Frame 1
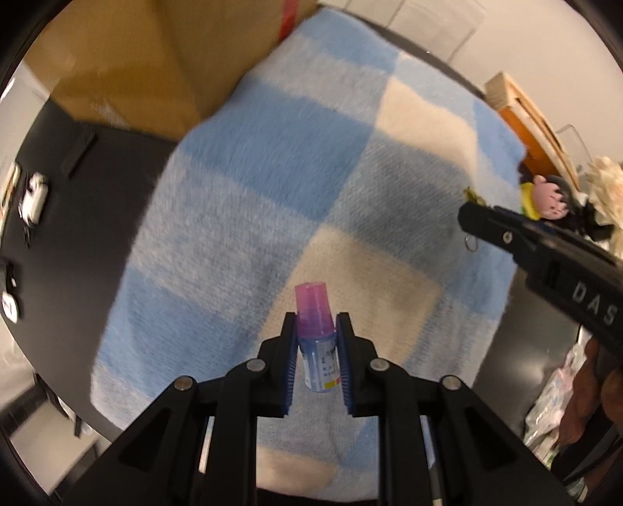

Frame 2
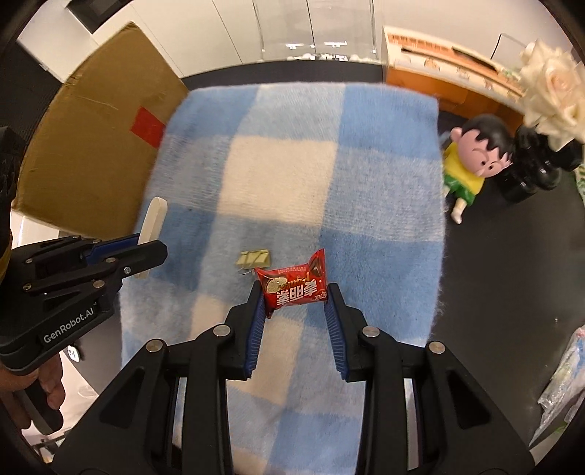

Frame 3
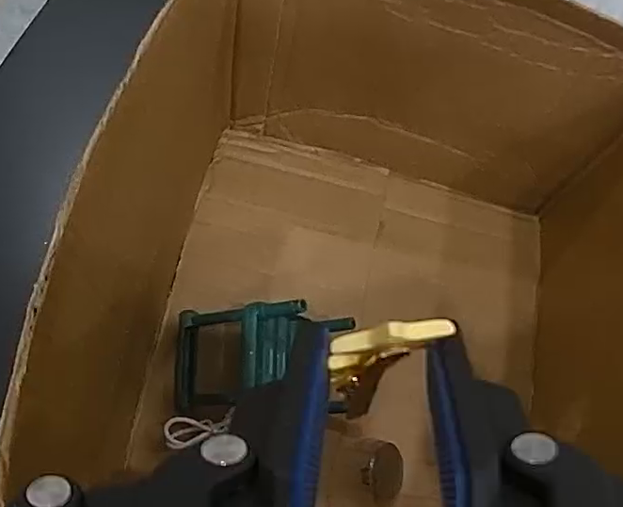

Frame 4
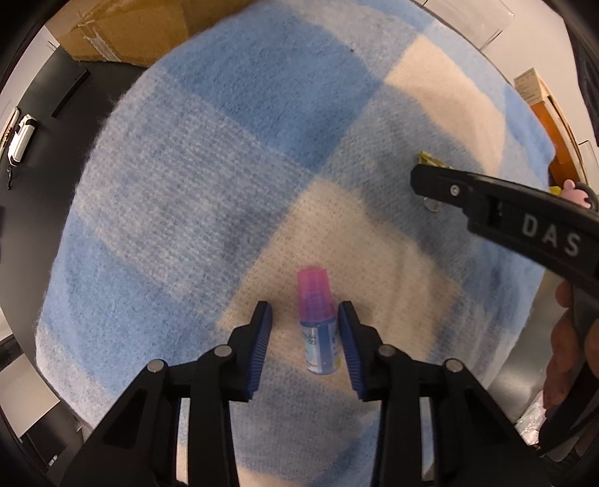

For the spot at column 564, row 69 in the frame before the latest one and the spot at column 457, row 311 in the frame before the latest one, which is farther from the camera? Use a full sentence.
Comparing how far the spot at column 564, row 69 in the frame before the latest one and the spot at column 457, row 311 in the frame before the latest one are from the camera, the farther is the spot at column 457, row 311 in the frame before the latest one.
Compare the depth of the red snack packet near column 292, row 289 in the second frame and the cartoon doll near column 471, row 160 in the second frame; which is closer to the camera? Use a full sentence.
For the red snack packet near column 292, row 289 in the second frame versus the cartoon doll near column 471, row 160 in the second frame, closer to the camera is the red snack packet.
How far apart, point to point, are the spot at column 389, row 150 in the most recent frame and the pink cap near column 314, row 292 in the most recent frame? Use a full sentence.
distance from the spot at column 389, row 150 in the most recent frame to the pink cap near column 314, row 292 in the most recent frame is roughly 9.7 centimetres
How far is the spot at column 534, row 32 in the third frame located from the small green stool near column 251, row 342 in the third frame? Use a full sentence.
The Euclidean distance from the spot at column 534, row 32 in the third frame to the small green stool near column 251, row 342 in the third frame measures 23.9 centimetres.
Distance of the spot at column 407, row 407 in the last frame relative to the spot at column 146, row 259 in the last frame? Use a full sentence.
The distance separating the spot at column 146, row 259 in the last frame and the spot at column 407, row 407 in the last frame is roughly 13.5 centimetres.
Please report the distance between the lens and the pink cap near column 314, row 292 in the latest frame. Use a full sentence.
The pink cap near column 314, row 292 in the latest frame lies at roughly 11.2 centimetres from the camera.
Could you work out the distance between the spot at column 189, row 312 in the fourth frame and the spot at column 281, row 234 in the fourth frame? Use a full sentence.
The real-world distance between the spot at column 189, row 312 in the fourth frame and the spot at column 281, row 234 in the fourth frame is approximately 6.6 centimetres.
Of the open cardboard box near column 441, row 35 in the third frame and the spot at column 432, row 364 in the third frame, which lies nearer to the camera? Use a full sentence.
Of the open cardboard box near column 441, row 35 in the third frame and the spot at column 432, row 364 in the third frame, the lower depth value goes to the spot at column 432, row 364 in the third frame.
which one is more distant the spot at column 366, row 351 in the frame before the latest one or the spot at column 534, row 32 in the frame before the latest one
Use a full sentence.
Out of the spot at column 366, row 351 in the frame before the latest one and the spot at column 534, row 32 in the frame before the latest one, the one further from the camera is the spot at column 534, row 32 in the frame before the latest one.
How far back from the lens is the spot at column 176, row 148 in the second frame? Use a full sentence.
The distance between the lens and the spot at column 176, row 148 in the second frame is 27.9 centimetres.
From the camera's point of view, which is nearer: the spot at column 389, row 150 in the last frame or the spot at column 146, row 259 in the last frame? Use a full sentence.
Out of the spot at column 389, row 150 in the last frame and the spot at column 146, row 259 in the last frame, closest to the camera is the spot at column 146, row 259 in the last frame.
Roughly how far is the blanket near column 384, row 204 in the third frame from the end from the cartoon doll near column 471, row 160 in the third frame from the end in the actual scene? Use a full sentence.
The distance of the blanket near column 384, row 204 in the third frame from the end from the cartoon doll near column 471, row 160 in the third frame from the end is about 11.8 centimetres.
